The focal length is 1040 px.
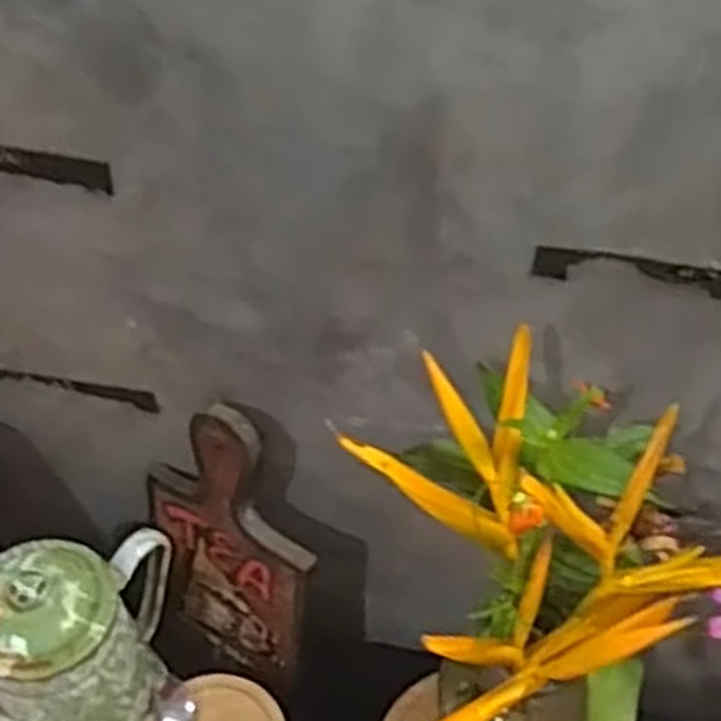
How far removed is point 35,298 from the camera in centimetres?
61.2

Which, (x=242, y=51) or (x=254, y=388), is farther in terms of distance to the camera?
(x=254, y=388)

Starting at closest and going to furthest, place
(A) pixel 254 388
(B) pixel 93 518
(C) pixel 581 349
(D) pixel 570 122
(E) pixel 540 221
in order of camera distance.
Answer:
(D) pixel 570 122
(E) pixel 540 221
(C) pixel 581 349
(A) pixel 254 388
(B) pixel 93 518

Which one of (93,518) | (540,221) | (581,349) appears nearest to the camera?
(540,221)

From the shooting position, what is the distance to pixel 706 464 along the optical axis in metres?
0.611

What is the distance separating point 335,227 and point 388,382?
0.120 meters

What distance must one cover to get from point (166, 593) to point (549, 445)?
0.360 meters

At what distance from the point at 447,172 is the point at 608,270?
9.9 centimetres

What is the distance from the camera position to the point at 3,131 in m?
0.513

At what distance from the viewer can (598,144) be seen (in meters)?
0.460

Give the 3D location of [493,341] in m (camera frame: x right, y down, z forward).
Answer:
(0.072, -0.010, 0.564)

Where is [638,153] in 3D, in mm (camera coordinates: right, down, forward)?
(123, -91, 463)

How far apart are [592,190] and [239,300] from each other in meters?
0.206

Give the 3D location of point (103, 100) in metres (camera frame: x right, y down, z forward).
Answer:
(-0.121, -0.122, 0.496)

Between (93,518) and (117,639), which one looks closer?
(117,639)

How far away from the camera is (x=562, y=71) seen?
43.6 cm

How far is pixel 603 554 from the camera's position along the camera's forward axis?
50.8 cm

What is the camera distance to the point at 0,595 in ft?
2.053

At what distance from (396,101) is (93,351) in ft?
0.898

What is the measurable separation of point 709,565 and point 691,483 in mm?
134

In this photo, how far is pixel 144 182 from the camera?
52.9 cm

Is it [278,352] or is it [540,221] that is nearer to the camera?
[540,221]

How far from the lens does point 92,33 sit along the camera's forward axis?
18.34 inches
